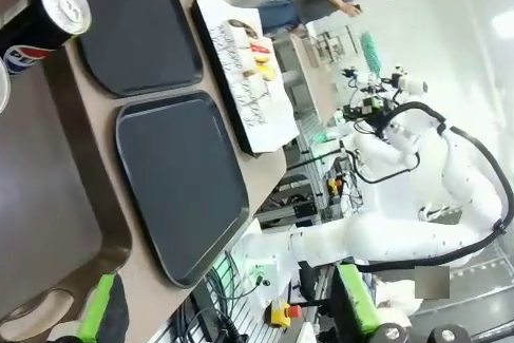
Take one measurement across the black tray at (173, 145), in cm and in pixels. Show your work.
Real size ≈ 26.7 cm
Edge pixels: (158, 99), (212, 260)
Size in pixels = √((212 - 158)² + (260 - 99)²) = 170 px
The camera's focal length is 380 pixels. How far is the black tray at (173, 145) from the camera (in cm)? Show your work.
Distance = focal length · real size / size in pixels = 380 · 26.7 / 170 = 59.7 cm
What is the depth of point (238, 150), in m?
0.82
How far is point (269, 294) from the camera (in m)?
1.08
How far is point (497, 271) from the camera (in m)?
3.19
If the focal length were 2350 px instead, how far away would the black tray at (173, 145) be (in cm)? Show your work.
Distance = focal length · real size / size in pixels = 2350 · 26.7 / 170 = 369.1 cm
